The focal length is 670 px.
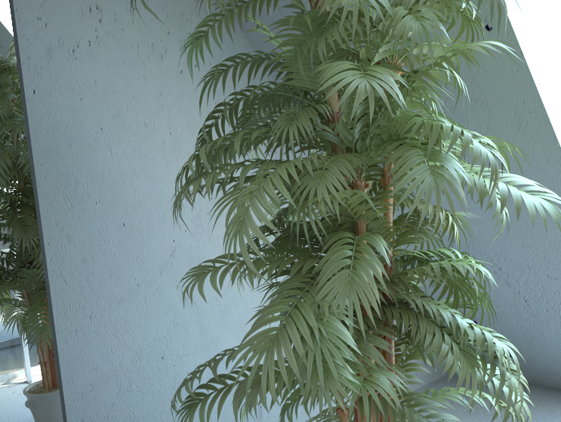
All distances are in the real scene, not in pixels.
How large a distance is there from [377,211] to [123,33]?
54.2 inches

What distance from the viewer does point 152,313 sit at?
248cm

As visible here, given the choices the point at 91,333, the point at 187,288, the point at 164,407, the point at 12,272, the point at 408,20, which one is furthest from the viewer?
the point at 164,407

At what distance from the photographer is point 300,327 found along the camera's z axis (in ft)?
4.27

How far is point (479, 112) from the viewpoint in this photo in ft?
7.63

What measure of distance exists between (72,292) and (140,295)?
0.26 m

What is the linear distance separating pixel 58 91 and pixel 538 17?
5.17 ft

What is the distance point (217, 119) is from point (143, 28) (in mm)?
958

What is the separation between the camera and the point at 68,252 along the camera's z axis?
2.28 meters

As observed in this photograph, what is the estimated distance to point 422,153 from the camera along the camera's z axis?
1323 mm

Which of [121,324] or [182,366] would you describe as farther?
[182,366]

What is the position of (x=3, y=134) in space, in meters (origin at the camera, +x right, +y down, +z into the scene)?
(-0.87, -0.24, 2.16)

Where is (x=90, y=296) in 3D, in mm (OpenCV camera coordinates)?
(-652, 293, 2325)

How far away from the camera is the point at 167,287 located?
252 centimetres

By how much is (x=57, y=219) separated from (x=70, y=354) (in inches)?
17.9

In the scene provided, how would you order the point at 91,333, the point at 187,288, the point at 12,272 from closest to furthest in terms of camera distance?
1. the point at 187,288
2. the point at 12,272
3. the point at 91,333

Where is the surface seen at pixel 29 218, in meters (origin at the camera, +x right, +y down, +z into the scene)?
(-0.81, 0.02, 2.21)

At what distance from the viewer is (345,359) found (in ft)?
4.75

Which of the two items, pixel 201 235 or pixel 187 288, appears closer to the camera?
pixel 187 288

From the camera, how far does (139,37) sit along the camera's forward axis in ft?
8.06

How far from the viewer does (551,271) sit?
2687mm

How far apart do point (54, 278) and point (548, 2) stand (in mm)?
1851
